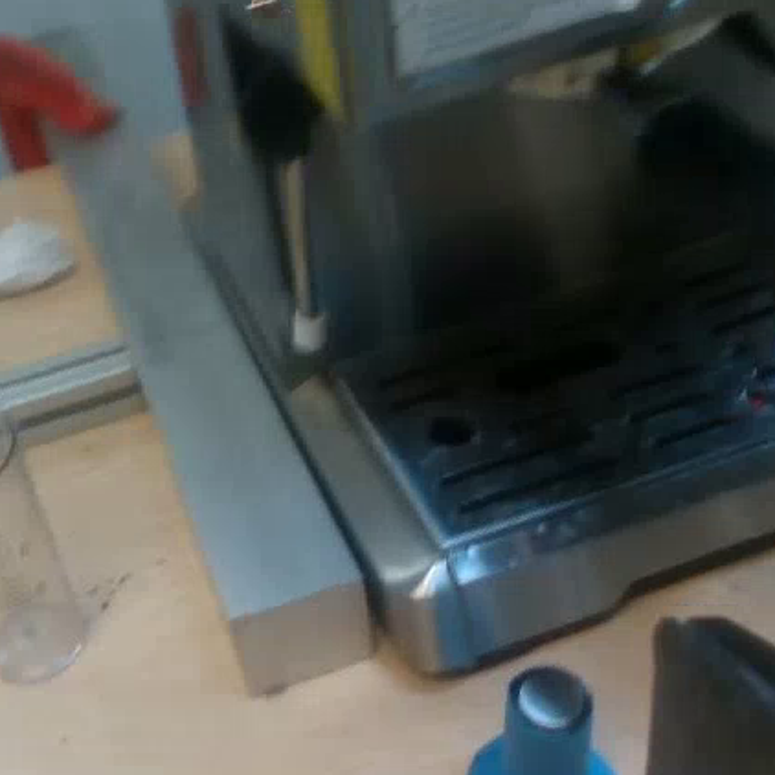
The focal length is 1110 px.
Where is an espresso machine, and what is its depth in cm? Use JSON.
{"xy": [548, 210], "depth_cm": 46.0}
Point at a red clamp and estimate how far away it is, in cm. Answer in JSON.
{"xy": [43, 92], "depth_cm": 66.8}
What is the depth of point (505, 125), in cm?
42.7
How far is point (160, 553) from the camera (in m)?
0.488
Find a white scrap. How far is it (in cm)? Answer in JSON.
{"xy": [22, 263], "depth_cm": 62.2}
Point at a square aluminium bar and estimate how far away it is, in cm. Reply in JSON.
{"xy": [217, 393], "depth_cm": 47.7}
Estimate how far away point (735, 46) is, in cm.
37.7
